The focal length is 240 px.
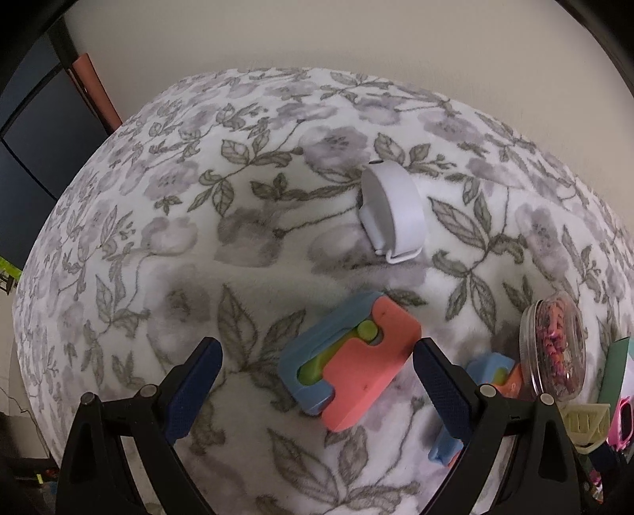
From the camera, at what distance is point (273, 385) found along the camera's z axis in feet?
0.411

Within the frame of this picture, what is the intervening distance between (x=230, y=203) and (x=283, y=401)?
5.85 inches

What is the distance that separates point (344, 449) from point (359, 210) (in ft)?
0.493

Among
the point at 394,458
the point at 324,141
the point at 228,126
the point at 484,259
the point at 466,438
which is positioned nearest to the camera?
the point at 466,438

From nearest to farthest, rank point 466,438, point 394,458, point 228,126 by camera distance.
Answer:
point 466,438 → point 394,458 → point 228,126

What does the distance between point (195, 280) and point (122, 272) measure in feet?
0.286

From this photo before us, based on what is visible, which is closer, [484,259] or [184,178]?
[484,259]

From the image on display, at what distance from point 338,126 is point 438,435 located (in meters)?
0.262

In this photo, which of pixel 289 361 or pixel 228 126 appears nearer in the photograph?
pixel 289 361

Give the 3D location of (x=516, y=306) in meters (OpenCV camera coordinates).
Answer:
(0.139, 0.024, 0.126)

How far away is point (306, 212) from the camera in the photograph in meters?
0.168

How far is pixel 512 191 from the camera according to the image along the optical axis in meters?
0.157

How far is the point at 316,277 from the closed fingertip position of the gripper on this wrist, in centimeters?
3.6

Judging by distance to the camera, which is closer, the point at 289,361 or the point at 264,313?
the point at 289,361

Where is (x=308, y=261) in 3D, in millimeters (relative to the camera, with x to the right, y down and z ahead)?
(-5, -7, 153)

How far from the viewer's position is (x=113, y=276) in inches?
6.46

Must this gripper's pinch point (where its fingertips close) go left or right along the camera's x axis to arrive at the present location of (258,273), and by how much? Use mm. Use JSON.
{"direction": "left", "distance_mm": 36}

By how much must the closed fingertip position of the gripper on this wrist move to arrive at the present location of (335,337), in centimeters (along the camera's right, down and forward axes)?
(1.0, -0.2, -1.3)

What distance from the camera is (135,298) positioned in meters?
0.153

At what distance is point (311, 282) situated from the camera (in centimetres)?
14.7

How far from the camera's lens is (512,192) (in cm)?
15.7

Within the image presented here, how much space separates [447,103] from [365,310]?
289 mm

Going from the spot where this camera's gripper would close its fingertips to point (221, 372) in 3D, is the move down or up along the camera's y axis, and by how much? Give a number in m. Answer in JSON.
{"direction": "down", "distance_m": 0.025}

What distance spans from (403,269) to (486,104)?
11.83 inches

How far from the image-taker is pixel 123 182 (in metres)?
0.224

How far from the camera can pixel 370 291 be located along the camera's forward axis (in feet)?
0.423

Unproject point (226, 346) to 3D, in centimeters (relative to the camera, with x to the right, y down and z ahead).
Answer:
(-5.4, 4.5, 13.6)
